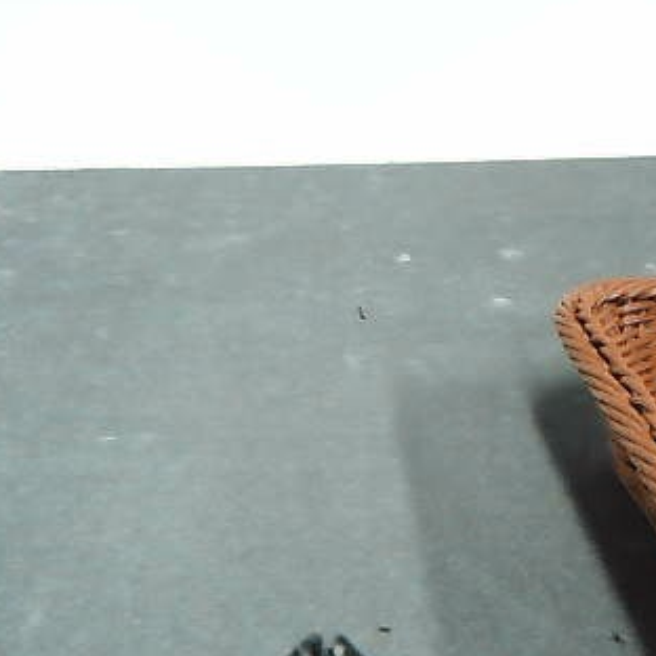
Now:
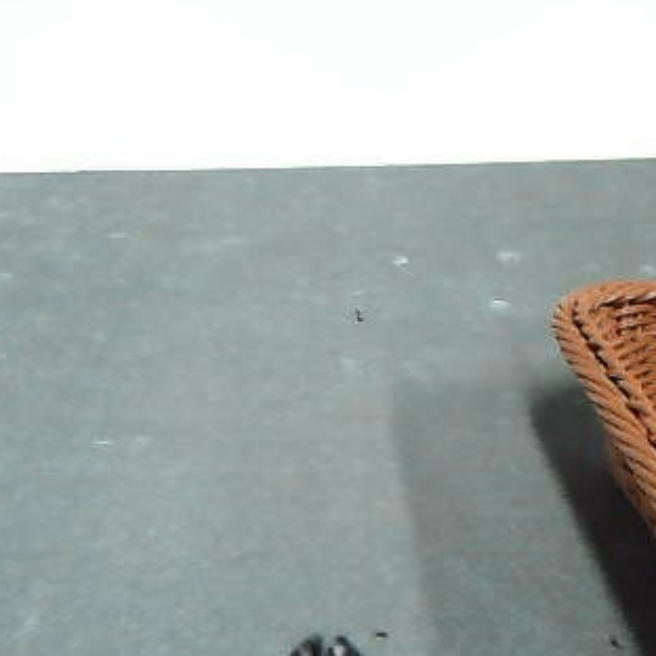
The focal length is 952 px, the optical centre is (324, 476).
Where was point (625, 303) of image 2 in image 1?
[628, 300]
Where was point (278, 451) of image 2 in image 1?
[281, 447]
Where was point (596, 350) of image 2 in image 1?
[599, 346]
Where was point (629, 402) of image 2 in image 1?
[632, 398]
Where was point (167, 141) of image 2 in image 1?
[169, 139]
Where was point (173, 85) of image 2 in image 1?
[176, 83]
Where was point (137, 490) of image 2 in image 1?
[141, 487]
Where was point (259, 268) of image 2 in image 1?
[262, 265]
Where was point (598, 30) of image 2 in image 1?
[600, 28]
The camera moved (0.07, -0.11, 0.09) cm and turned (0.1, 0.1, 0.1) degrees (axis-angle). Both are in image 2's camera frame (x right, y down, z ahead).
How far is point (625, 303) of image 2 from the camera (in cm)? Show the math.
Match in image 1: (628, 300)
Lens distortion: small
With the camera's turn undone = (628, 300) rotated by (-0.1, -0.1, -0.1) degrees = (626, 301)
Shift in y = 301 - 303 = -2 px, too small to triangulate
Depth ≈ 37.4 cm
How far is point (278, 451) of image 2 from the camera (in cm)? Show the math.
Match in image 1: (281, 447)
Lens distortion: small
With the camera's turn undone = (281, 447) rotated by (-0.1, -0.1, -0.1) degrees = (279, 449)
Shift in y = 449 - 451 = -2 px, too small to triangulate
Depth ≈ 40.1 cm
